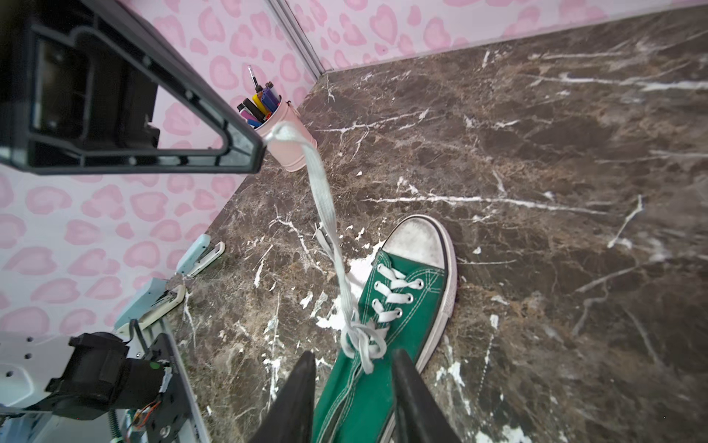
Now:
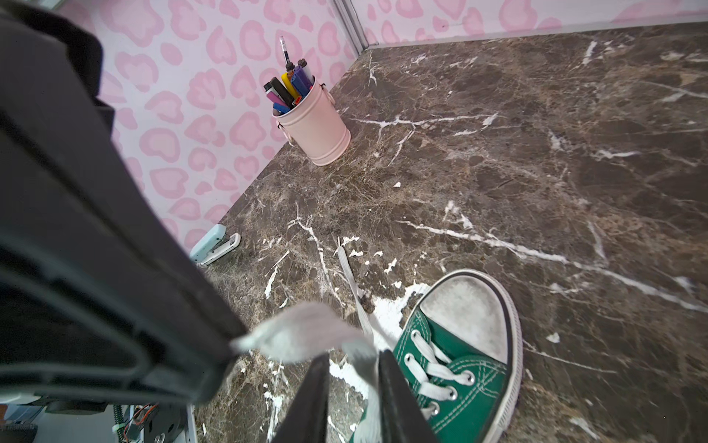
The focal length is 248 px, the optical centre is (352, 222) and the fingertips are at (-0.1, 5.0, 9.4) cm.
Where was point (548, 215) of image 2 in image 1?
[467, 172]
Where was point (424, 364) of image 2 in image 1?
[388, 283]
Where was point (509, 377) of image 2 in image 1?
[447, 278]
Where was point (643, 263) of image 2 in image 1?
[526, 189]
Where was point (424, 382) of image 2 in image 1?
[389, 294]
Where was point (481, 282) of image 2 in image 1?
[422, 220]
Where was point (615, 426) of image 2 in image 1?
[517, 293]
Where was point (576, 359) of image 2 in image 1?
[492, 260]
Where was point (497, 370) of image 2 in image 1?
[438, 273]
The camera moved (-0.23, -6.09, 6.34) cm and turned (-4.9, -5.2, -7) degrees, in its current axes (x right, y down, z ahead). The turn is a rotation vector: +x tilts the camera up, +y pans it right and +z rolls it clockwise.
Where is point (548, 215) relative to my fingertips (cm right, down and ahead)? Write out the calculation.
In image 1: (467, 172)
Lens distortion: small, but non-square pixels can throw off triangulation
Depth by eye ~ 23.9 cm
Right of the camera = (x - centre x) * depth / focal length = (548 - 352) * 23.9 / 248 = 18.9 cm
Down from the camera = (y - centre y) * depth / focal length = (215 - 222) * 23.9 / 248 = -0.7 cm
From the fingertips = (right, down, depth) - fingertips = (18.9, -0.7, 23.9) - (-0.1, 5.0, 9.4) = (19.0, -5.7, 14.5) cm
Is that point where the fingertips would close? no
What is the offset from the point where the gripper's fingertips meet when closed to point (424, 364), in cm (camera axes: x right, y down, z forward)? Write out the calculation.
In image 1: (388, 283)
Lens distortion: small
Corrected for the turn = (388, 283) rotated by (4.9, 5.2, 7) degrees = (404, 267)
Shift in y = 267 - 364 = -97 px
Pixels from centre = 267 - 222 = 45 px
Depth = (focal length * move down - pixels from centre * move ahead) / shift = (248 * (-6.09) - 45 * 6.34) / (-97) = (-1510.32 - 285.3) / (-97) = -1795.62 / (-97) = 18.5 cm
Right of the camera ~ 5.4 cm
Down from the camera ~ 9.8 cm
From the fingertips = (right, down, depth) - fingertips = (5.4, 9.8, 18.5) - (-0.1, 5.0, 9.4) = (5.5, 4.8, 9.1) cm
Is that point where the fingertips would close? no
